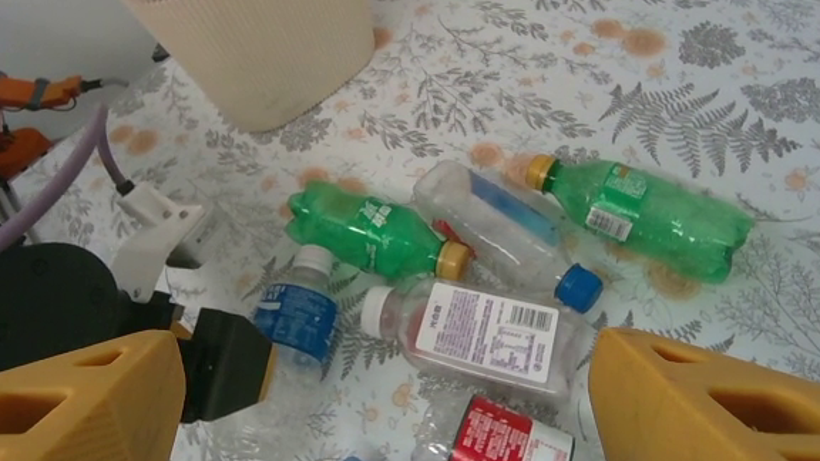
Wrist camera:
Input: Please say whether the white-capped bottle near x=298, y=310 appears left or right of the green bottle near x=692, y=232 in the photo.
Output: left
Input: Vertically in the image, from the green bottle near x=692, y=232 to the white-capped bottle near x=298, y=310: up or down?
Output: down
